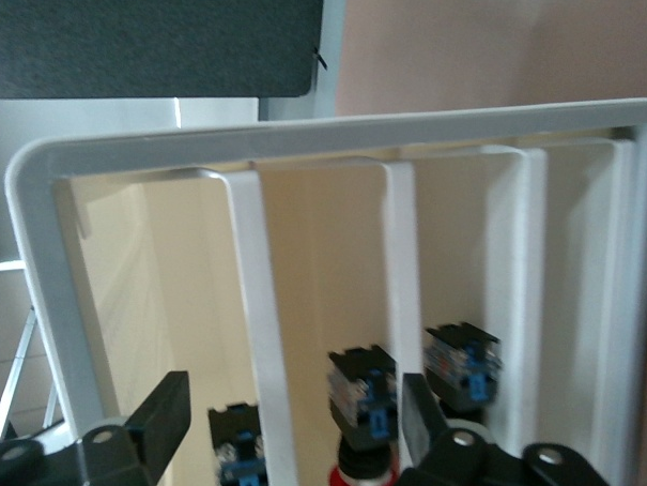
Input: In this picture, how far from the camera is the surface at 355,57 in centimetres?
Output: That's 55.0 centimetres.
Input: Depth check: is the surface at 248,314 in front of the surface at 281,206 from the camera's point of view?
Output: yes
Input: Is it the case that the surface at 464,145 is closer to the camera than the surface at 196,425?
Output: yes
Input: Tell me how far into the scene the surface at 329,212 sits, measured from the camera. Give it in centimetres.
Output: About 20.7 centimetres from the camera.
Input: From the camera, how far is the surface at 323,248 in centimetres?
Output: 21.8 centimetres.
